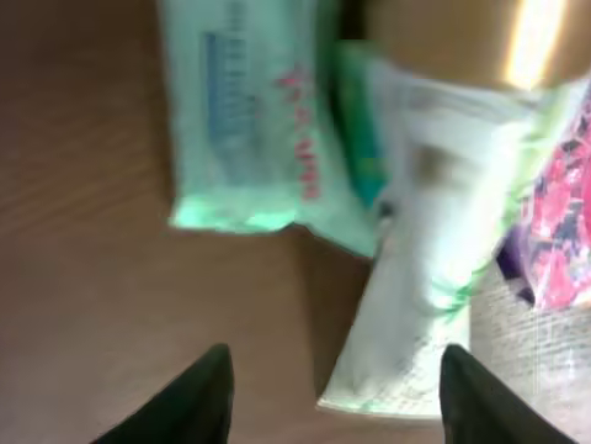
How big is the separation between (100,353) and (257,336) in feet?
0.260

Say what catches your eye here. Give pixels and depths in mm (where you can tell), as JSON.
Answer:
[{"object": "green wipes pack", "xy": [248, 111], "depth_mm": 121}, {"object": "white-and-green tube", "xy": [414, 284]}]

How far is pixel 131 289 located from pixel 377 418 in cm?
13.8

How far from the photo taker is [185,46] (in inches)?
4.67

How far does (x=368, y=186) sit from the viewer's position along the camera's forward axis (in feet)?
0.397

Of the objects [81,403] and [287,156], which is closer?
[287,156]

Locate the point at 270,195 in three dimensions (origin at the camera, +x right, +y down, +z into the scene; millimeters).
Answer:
(-8, -9, 131)

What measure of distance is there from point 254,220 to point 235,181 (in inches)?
0.63

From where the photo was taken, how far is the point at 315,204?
0.423 ft

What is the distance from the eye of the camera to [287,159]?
4.94 inches

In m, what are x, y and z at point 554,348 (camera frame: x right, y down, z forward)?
(0.126, 0.061, 0.182)

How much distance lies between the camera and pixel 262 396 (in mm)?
204

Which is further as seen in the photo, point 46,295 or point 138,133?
point 46,295

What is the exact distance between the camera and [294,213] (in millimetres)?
136

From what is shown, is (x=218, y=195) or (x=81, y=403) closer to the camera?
(x=218, y=195)

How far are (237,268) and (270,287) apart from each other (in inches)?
0.69

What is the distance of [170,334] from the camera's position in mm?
198

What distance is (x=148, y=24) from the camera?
0.158m
